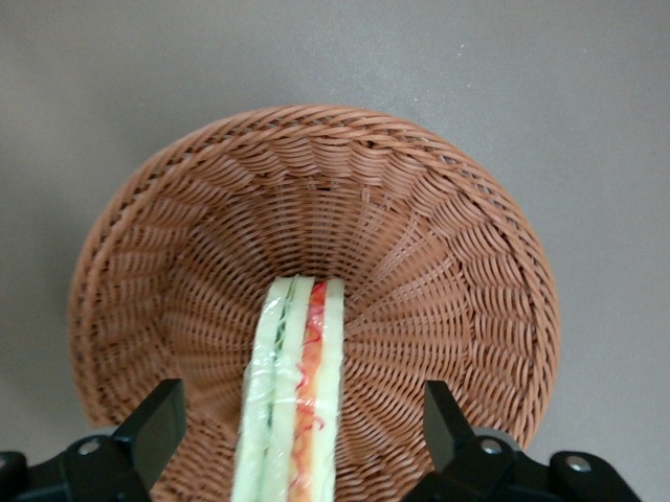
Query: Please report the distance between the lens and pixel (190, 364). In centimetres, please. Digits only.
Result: 28.8
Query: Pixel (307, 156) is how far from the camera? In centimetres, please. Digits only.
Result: 23.8
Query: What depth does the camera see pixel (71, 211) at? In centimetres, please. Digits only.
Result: 27.5
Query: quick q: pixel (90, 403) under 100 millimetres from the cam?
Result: no
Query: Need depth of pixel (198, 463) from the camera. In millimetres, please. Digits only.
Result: 287
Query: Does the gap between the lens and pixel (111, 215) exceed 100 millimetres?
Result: yes
